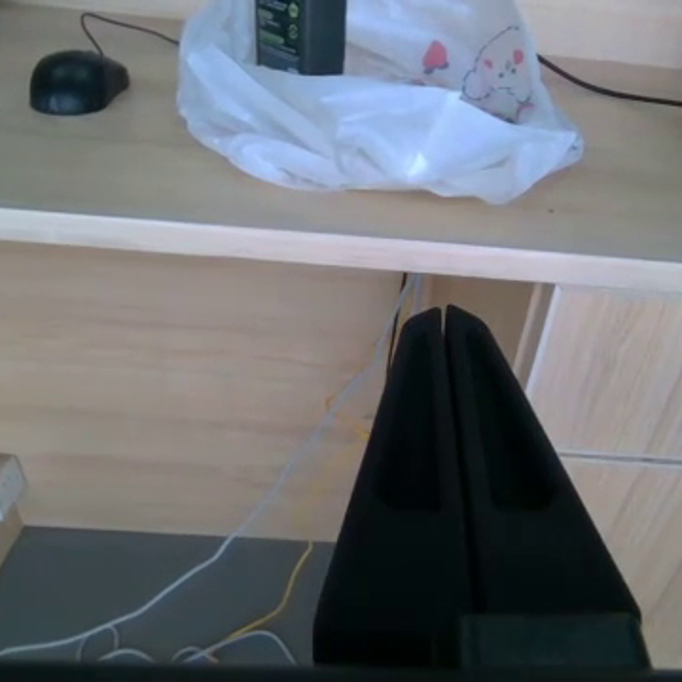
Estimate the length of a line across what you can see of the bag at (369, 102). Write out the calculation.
Actual span ≈ 24.3 cm
Edges: (179, 102), (554, 102)
Apparent span = 554 − 179 = 375 px
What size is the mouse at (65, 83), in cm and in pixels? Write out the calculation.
Actual span ≈ 7.0 cm
Edges: (31, 83), (129, 83)
Apparent span = 129 − 31 = 98 px
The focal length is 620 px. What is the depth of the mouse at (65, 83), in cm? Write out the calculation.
Depth = focal length × actual span / apparent span = 620 × 7.0 / 98 = 44.3 cm
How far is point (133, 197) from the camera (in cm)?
34.0
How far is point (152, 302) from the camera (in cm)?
90.2
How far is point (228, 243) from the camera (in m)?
0.32
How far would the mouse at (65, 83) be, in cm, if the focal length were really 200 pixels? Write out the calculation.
Depth = focal length × actual span / apparent span = 200 × 7.0 / 98 = 14.3 cm
